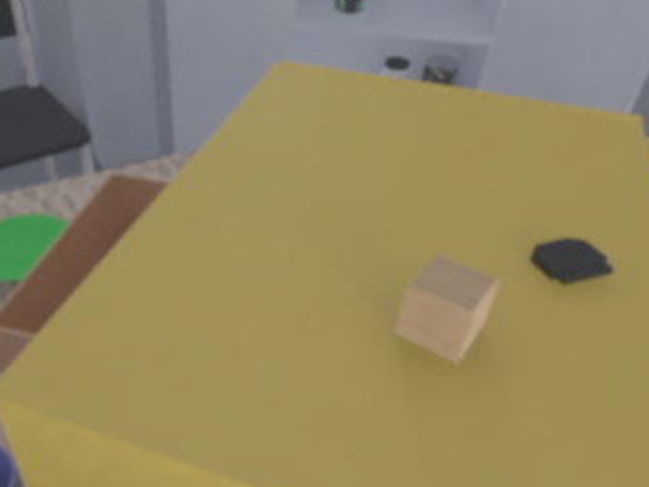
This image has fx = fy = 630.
Q: Between the surface at (61, 421) and the surface at (61, 224), which is nearer the lens?
A: the surface at (61, 421)
Q: Has the plug at pixel (570, 260) got more than 60 cm of space between it and the camera? Reply YES or NO.
A: NO
Q: Give me the difference in range between the surface at (388, 152) and the block at pixel (445, 306), the first being farther.
A: roughly 16.6 cm
Q: I'd like to know the distance between the plate at pixel (10, 246) and the surface at (61, 224).
A: roughly 9.0 cm
Q: distance camera the plate at pixel (10, 246)
A: roughly 99.4 cm
Q: how far the plug at pixel (570, 260) from the block at pixel (445, 306)
A: roughly 10.7 cm
